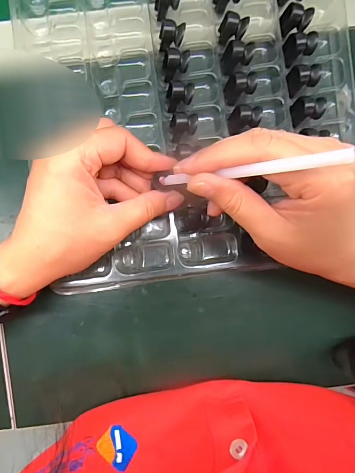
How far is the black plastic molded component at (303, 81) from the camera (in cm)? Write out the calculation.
Edges: (286, 85), (321, 66)
Physical span ~ 3.0 cm
Span in the image = sqrt((321 - 286)**2 + (85 - 66)**2) = 40 px
Focal length ~ 330 px
Depth = focal length * physical span / span in the image = 330 * 3.0 / 40 = 24.8 cm
